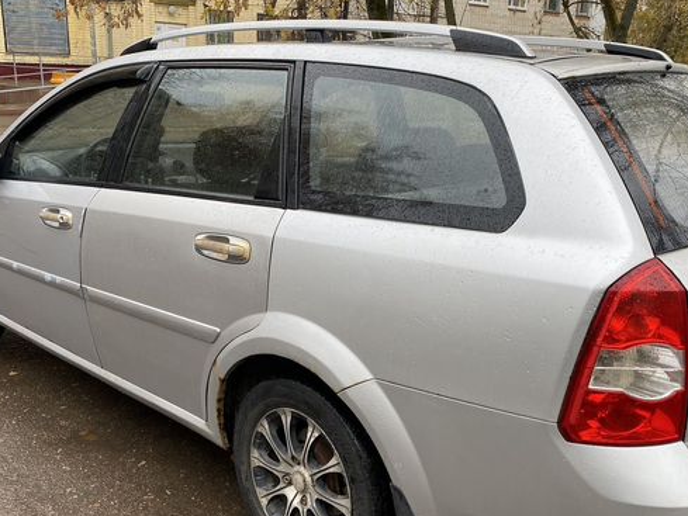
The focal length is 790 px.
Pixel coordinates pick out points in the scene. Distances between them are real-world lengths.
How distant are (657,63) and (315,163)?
1.14 metres

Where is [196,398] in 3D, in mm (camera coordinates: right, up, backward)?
(-531, -508, -2838)

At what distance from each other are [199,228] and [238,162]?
26 centimetres

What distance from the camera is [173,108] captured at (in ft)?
10.0

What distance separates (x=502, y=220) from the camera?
6.49 ft

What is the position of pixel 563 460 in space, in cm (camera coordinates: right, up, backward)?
(52, -48, -182)

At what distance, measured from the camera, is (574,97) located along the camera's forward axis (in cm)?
205

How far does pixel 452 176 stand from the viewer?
6.97 feet

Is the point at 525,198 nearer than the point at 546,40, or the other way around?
the point at 525,198

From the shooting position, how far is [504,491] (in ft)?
6.36

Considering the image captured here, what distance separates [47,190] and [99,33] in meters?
24.2

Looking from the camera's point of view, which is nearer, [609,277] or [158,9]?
[609,277]

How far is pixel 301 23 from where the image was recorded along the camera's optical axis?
110 inches

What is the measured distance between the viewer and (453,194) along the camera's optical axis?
210cm

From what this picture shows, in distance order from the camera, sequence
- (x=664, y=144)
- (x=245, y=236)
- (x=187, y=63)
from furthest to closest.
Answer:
1. (x=187, y=63)
2. (x=245, y=236)
3. (x=664, y=144)

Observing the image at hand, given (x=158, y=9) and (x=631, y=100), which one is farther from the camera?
(x=158, y=9)

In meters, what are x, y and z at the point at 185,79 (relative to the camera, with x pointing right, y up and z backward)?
(-0.60, 0.67, -3.06)

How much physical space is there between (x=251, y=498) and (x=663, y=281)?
1.61 metres

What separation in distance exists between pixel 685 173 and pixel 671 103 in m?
0.34

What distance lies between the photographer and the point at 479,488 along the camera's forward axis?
6.51 feet

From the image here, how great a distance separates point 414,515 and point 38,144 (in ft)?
8.48

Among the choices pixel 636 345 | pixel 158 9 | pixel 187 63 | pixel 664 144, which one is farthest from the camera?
pixel 158 9

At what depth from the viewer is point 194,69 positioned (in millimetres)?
3027
